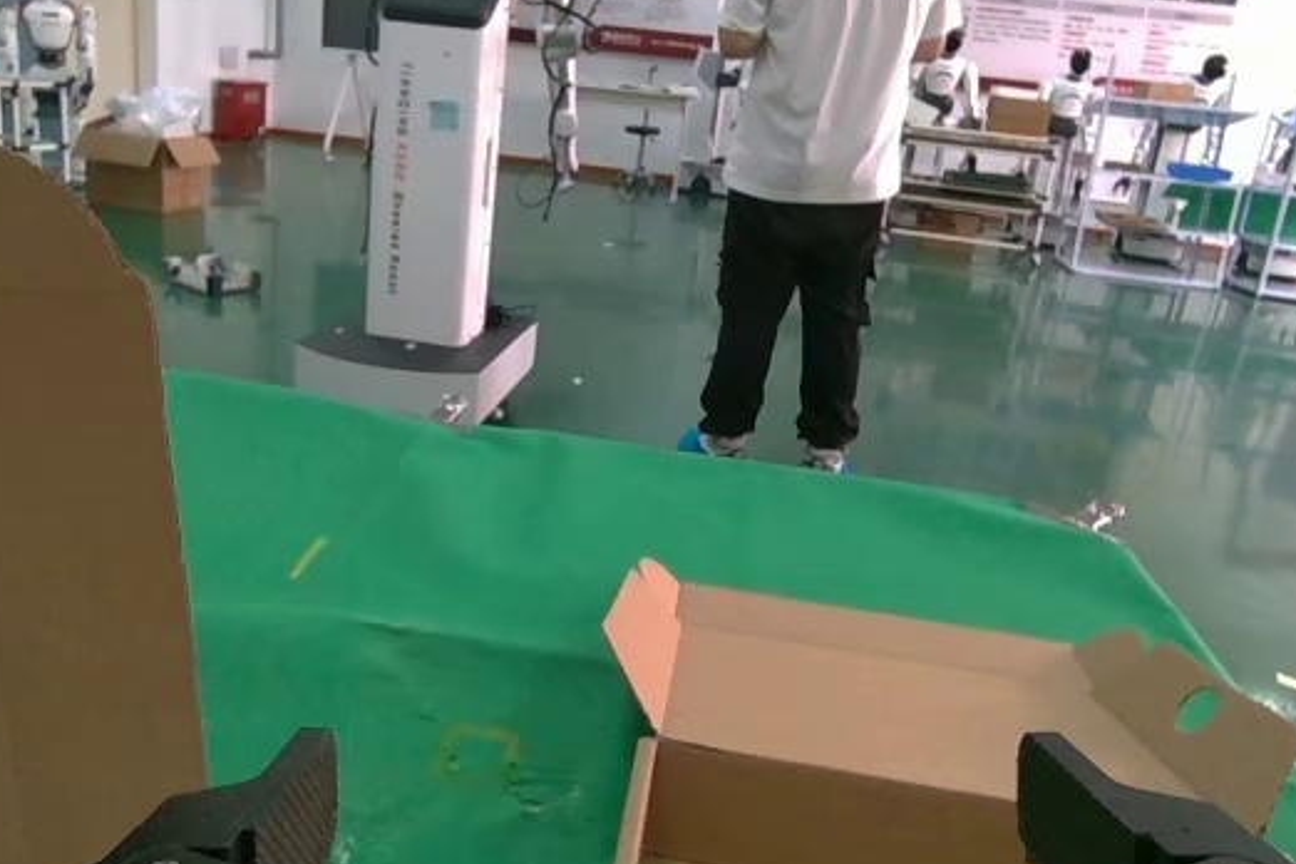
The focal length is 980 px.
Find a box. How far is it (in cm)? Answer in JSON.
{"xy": [922, 746], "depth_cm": 47.6}
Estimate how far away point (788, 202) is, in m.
2.06
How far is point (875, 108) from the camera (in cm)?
196.9
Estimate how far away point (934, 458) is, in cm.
290.6
